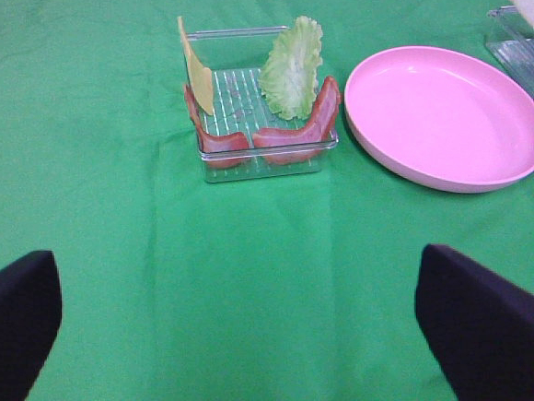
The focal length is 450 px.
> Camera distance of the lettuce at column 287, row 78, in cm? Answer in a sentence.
From where the picture was taken, the lettuce at column 287, row 78 is about 49.5 centimetres away.
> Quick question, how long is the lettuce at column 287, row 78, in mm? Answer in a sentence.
Judging from the image, the lettuce at column 287, row 78 is about 110 millimetres long.
